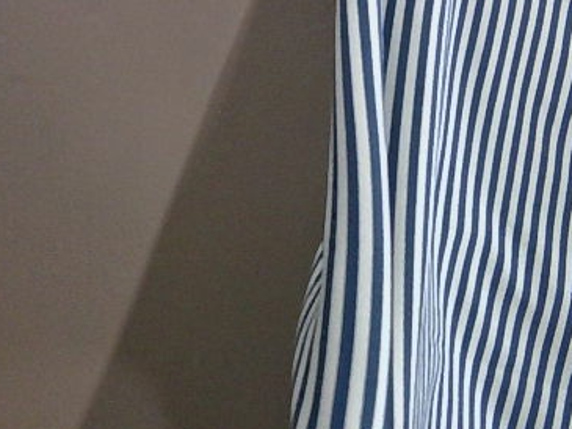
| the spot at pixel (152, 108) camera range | 25 cm. |
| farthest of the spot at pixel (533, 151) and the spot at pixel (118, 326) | The spot at pixel (533, 151). |
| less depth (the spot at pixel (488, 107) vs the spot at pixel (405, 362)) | The spot at pixel (405, 362). |
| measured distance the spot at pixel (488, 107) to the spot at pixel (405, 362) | 13 cm. |
